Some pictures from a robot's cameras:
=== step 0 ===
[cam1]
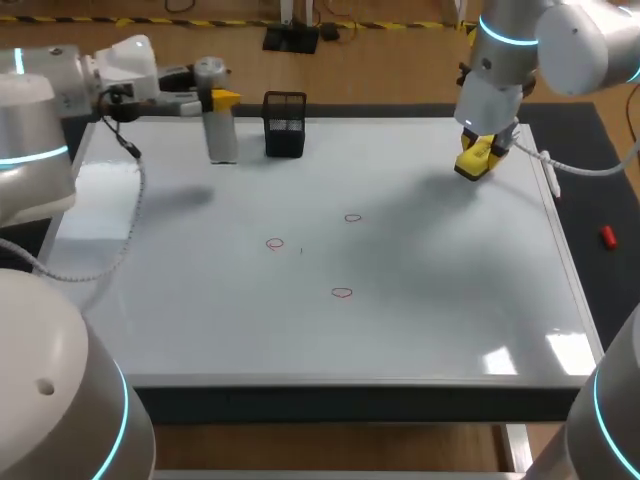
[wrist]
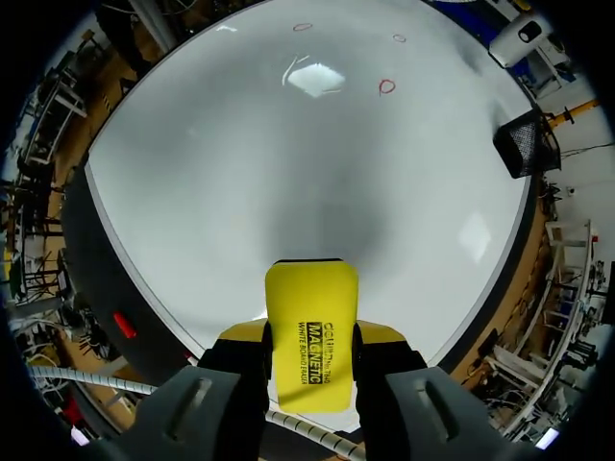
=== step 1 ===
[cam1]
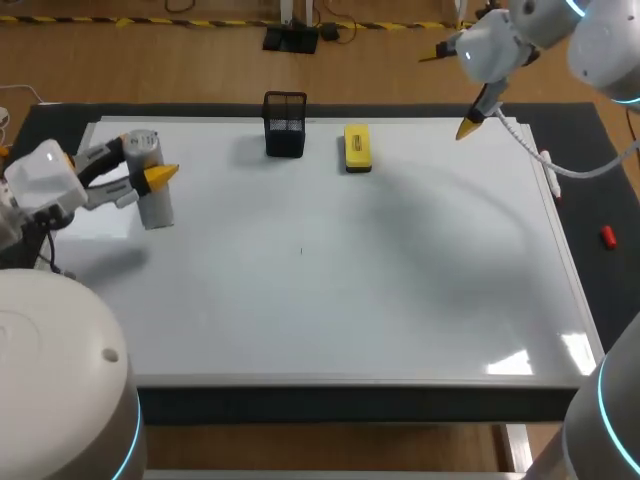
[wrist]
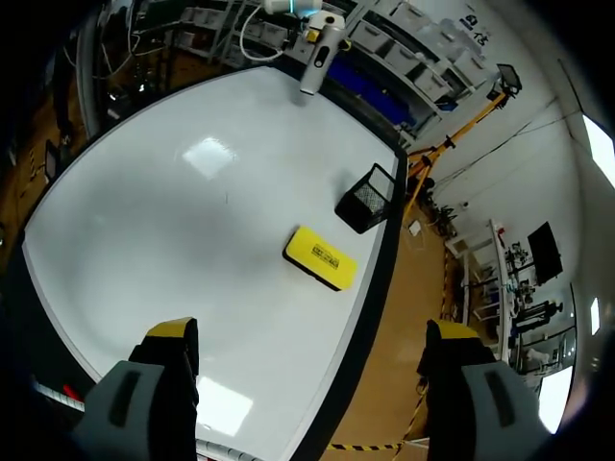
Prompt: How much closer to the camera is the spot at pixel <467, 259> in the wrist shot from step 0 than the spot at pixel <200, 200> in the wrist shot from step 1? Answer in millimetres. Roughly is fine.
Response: 83 mm

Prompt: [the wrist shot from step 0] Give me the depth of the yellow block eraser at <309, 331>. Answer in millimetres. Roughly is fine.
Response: approx. 91 mm

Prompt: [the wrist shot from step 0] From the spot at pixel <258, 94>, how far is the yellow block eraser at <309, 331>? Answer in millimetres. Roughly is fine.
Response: approx. 216 mm

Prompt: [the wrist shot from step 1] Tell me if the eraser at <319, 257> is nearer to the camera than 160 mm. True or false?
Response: false

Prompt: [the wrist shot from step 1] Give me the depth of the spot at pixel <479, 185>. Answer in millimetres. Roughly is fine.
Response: approx. 1939 mm

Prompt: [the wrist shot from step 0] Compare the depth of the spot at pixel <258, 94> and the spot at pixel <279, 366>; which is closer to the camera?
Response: the spot at pixel <279, 366>

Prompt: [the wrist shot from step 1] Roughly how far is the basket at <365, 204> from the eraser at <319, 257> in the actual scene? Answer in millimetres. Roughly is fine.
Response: approx. 124 mm

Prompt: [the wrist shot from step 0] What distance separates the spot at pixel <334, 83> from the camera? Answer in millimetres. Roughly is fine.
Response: approx. 173 mm

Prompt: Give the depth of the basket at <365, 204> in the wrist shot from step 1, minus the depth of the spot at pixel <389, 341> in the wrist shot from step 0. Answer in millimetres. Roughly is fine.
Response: 255 mm

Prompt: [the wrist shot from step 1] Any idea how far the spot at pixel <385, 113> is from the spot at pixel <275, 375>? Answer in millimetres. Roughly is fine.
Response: approx. 1942 mm

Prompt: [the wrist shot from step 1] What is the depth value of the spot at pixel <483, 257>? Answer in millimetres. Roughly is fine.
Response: approx. 2652 mm

